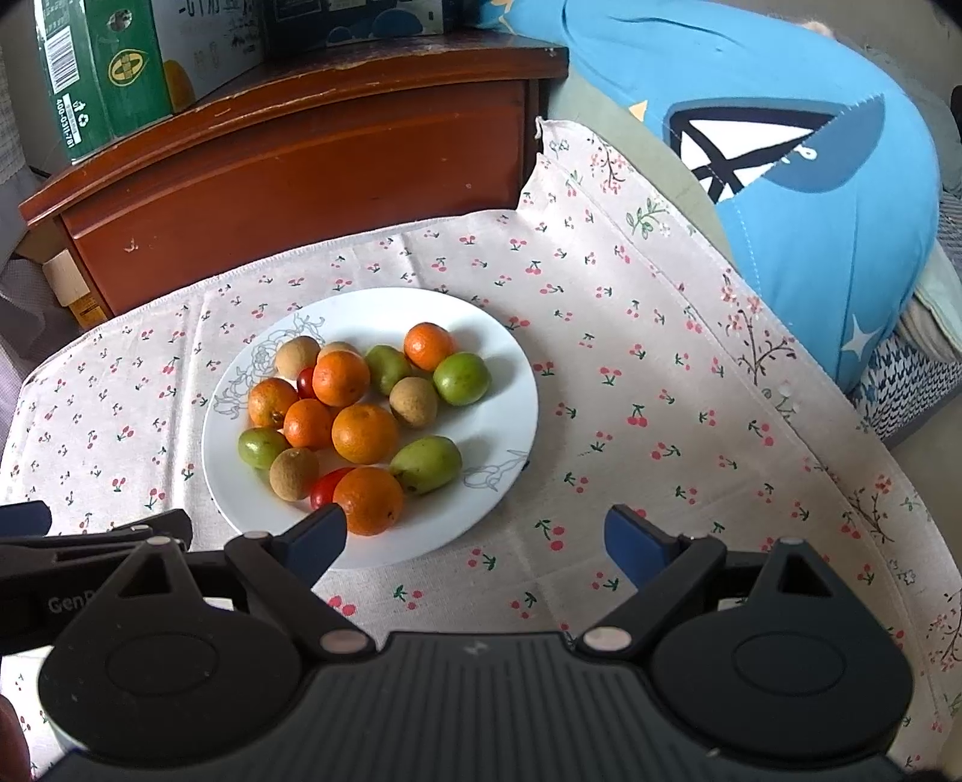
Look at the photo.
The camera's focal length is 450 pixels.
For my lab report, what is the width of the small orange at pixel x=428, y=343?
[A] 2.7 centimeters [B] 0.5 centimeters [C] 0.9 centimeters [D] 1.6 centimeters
A
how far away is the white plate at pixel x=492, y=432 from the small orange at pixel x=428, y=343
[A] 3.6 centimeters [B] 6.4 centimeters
B
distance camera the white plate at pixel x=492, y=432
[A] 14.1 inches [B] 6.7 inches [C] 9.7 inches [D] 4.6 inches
C
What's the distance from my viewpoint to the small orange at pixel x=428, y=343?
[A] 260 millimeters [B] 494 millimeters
A
